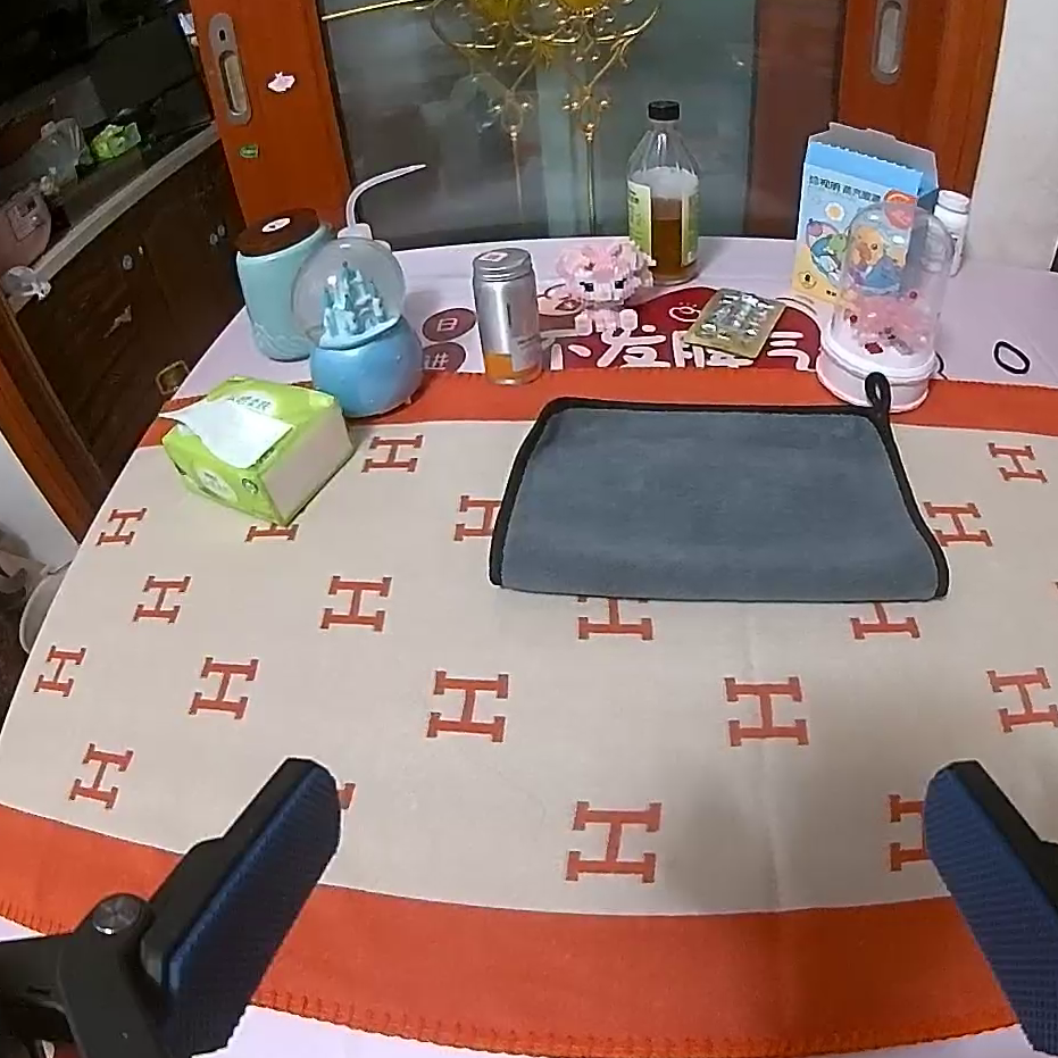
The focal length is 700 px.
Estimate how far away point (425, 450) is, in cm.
54.3
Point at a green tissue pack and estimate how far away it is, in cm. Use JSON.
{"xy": [252, 447], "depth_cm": 45.9}
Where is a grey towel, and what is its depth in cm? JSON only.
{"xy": [717, 505], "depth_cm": 47.9}
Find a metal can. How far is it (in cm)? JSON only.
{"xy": [505, 317], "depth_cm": 54.5}
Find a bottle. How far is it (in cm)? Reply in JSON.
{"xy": [661, 191], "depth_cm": 62.0}
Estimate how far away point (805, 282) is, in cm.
69.1
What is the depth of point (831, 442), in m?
0.524
